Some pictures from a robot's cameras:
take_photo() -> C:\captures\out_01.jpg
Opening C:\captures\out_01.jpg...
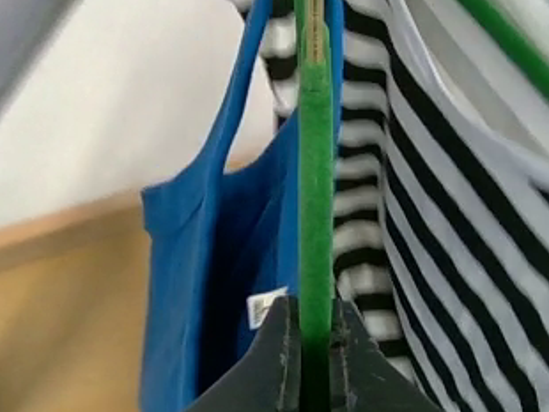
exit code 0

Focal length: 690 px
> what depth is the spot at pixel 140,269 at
61.3 cm
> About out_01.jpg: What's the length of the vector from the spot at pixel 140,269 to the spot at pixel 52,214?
8.8 cm
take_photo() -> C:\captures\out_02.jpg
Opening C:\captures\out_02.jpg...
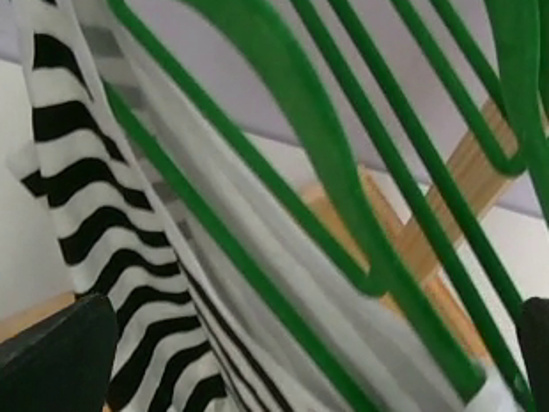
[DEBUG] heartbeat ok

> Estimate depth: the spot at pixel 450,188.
32.4 cm
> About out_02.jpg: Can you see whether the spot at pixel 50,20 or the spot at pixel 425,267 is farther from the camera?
the spot at pixel 425,267
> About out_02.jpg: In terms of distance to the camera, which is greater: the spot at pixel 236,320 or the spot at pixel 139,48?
the spot at pixel 236,320
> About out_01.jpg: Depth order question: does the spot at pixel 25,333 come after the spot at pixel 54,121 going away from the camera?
nope
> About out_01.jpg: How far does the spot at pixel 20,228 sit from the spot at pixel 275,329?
48.1 cm
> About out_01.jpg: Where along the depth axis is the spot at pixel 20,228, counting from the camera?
56.2 cm
